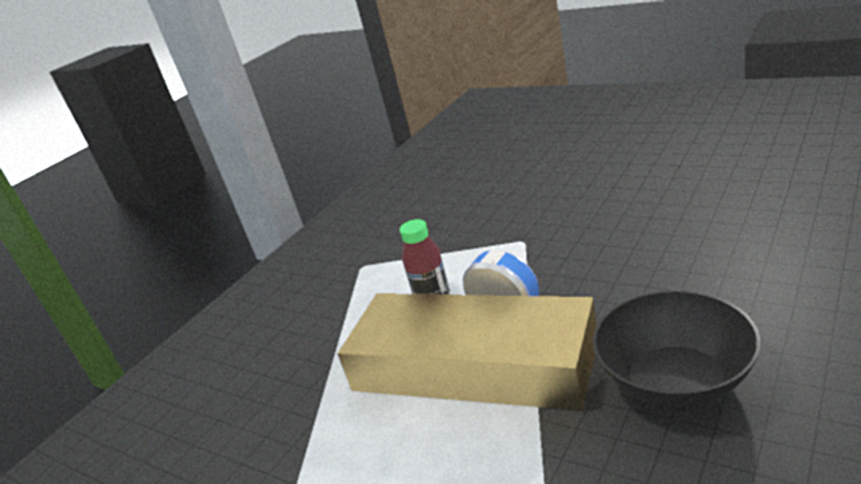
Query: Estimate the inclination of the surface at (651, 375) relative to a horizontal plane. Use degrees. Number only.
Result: 0
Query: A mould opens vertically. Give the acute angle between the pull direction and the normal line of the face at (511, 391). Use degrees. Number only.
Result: 90
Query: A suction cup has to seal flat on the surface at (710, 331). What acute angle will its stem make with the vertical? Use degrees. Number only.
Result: 56
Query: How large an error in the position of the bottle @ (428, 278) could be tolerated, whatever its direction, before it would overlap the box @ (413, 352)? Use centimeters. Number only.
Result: 1.2
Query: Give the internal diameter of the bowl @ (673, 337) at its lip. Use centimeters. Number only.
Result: 14.1
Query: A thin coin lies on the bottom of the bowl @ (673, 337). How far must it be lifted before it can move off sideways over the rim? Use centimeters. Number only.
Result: 4.8
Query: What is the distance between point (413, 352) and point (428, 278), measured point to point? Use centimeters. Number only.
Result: 11.8
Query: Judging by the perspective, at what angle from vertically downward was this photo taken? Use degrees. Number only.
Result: 60
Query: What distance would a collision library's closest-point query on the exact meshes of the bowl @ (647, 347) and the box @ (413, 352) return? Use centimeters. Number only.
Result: 0.9
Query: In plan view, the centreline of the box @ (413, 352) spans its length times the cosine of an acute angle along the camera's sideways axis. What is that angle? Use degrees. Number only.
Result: 20
